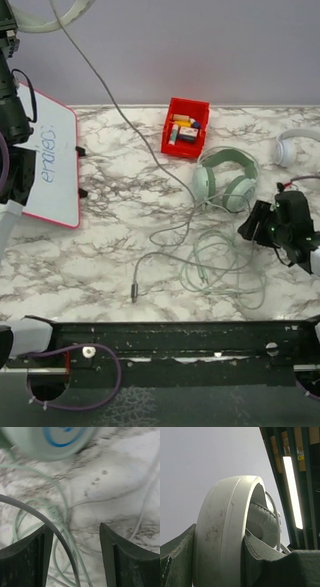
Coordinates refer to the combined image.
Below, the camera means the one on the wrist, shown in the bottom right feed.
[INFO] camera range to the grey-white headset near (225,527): 0.106 m
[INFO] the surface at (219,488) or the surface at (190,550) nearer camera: the surface at (190,550)
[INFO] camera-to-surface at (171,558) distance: 0.068 m
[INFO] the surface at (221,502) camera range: 0.116 m
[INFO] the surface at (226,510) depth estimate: 0.112 m
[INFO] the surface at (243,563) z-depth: 0.104 m
